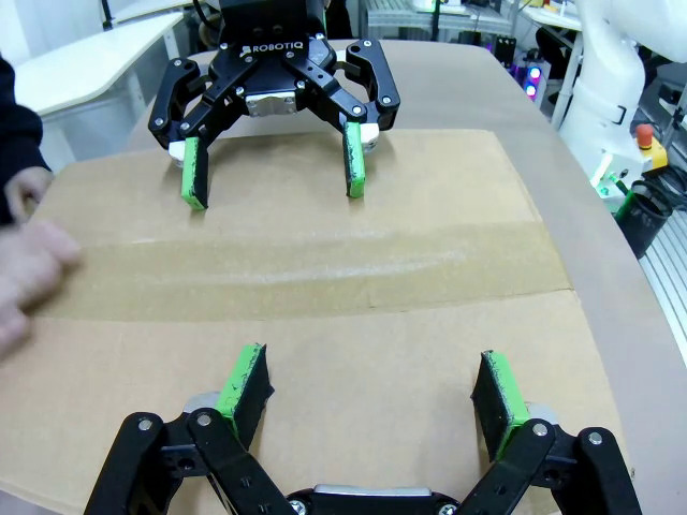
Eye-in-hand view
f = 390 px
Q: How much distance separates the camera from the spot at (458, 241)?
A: 19.8 centimetres
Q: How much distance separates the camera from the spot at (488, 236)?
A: 19.9 centimetres
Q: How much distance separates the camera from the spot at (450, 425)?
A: 13.9 centimetres
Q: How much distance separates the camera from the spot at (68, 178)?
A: 24.9 centimetres
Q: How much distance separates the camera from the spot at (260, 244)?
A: 20.1 centimetres
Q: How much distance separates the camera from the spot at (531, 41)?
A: 175.9 centimetres
